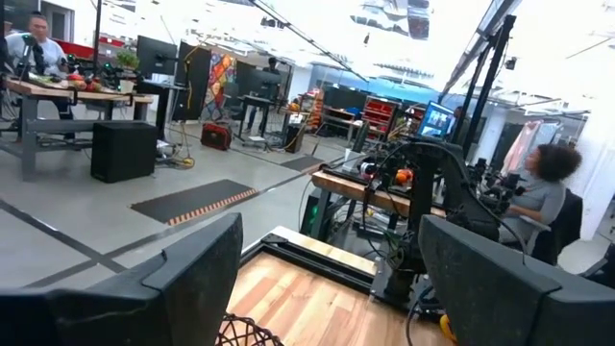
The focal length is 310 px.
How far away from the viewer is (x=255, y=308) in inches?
25.38

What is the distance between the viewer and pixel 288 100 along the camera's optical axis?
584.4 cm

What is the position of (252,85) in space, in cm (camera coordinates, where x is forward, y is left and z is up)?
(570.4, 105.1, 166.0)

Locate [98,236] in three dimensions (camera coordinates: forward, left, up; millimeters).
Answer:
(2293, 1571, -457)

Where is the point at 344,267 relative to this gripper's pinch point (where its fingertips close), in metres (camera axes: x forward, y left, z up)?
(0.747, -0.086, -0.235)

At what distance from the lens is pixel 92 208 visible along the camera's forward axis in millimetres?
2676

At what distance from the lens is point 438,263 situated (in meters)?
0.09

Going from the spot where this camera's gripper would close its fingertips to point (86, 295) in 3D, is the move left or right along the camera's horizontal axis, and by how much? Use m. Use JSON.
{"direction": "left", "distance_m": 0.039}

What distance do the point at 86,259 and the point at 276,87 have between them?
172.19 inches

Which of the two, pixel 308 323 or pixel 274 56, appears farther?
pixel 274 56

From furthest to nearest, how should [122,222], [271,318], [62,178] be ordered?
[62,178] > [122,222] > [271,318]

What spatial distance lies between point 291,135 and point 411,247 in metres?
5.35

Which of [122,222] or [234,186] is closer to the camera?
[122,222]

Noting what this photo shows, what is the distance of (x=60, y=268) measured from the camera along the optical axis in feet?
6.16

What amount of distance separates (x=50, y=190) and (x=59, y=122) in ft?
2.67

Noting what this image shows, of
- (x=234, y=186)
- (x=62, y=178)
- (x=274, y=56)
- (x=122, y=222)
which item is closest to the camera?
(x=122, y=222)

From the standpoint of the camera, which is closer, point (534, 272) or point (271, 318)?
point (534, 272)

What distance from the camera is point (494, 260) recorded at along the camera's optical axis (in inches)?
2.78

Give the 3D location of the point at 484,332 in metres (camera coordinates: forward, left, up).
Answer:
(0.074, -0.042, -0.038)

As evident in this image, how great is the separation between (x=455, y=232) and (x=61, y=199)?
11.219 feet

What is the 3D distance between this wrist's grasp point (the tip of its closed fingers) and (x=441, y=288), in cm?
3.7

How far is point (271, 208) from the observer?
3.60m

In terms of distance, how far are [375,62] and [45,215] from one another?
4900 millimetres

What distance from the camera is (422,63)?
515.8cm

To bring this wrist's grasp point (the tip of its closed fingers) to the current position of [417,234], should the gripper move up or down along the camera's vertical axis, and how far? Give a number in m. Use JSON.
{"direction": "down", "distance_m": 0.121}

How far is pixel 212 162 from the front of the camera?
15.728 feet

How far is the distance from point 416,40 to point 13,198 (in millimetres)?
5477
